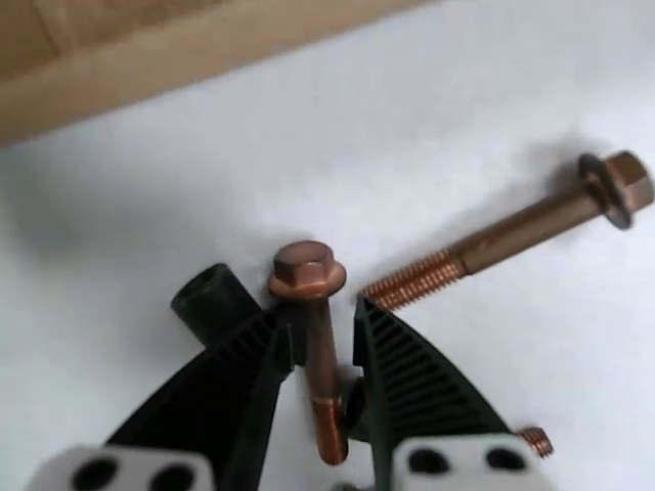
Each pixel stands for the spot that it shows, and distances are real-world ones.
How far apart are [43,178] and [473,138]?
11.4cm

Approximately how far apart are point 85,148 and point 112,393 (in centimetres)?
7.6

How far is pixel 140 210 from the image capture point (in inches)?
4.97

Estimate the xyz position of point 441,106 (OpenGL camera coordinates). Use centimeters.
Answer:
(2.9, 3.5, -11.6)

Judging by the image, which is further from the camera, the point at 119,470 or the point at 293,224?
the point at 293,224

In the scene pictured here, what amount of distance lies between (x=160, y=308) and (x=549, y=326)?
0.12 metres

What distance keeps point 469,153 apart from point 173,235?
8.3cm

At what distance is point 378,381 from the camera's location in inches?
3.91

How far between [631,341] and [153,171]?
0.15 m

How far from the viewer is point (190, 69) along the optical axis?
0.370ft

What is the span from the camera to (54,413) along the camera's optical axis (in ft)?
0.49

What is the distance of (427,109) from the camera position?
117 mm

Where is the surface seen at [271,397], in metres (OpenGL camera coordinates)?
(-0.013, -0.036, -0.109)

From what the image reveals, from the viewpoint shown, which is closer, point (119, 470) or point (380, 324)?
point (119, 470)

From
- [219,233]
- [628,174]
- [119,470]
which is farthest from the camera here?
[219,233]

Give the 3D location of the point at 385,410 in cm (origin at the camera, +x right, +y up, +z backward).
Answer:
(1.1, -3.3, -9.2)

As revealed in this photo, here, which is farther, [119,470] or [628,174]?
[628,174]

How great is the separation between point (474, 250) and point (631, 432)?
0.09 meters

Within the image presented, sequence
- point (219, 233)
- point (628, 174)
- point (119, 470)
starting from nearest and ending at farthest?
point (119, 470) < point (628, 174) < point (219, 233)

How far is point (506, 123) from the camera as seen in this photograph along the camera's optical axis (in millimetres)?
118

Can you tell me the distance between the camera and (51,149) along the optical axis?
0.12 meters

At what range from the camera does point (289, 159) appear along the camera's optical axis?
121 mm

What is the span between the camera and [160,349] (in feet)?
0.46
